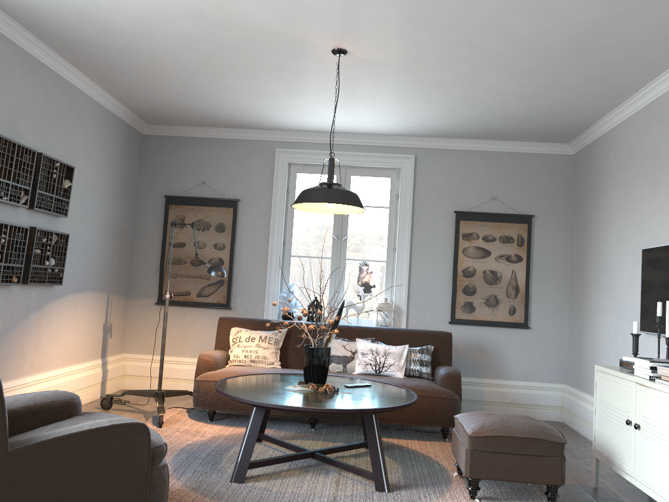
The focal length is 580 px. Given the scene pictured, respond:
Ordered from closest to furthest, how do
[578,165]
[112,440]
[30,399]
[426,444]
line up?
[112,440]
[30,399]
[426,444]
[578,165]

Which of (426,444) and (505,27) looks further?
(426,444)

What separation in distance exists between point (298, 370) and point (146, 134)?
3079 millimetres

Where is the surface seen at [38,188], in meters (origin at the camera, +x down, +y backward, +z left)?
(-0.42, -4.18, 2.13)

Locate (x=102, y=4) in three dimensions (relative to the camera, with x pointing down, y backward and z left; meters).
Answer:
(-1.45, -3.45, 1.38)

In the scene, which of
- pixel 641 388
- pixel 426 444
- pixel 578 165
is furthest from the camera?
pixel 578 165

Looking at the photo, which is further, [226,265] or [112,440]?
[226,265]

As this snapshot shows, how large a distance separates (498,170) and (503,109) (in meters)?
1.11

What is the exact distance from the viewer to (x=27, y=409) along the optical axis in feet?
8.64

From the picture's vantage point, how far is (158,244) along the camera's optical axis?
6.03m

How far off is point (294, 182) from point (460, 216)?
5.68ft

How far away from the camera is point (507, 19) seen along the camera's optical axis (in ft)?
10.9

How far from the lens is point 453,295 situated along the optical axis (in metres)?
5.79

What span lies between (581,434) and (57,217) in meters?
4.79

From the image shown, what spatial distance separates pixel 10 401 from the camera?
8.68ft

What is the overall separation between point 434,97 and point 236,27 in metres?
1.77

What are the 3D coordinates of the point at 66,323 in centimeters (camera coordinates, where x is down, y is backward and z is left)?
(63, -480, 221)

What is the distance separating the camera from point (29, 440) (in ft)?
6.87

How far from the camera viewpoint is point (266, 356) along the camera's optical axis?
5011 millimetres

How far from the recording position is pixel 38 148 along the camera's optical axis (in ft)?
13.9

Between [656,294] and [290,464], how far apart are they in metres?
2.71

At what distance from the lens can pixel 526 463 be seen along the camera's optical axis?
3.14 m

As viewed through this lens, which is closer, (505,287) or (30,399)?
(30,399)
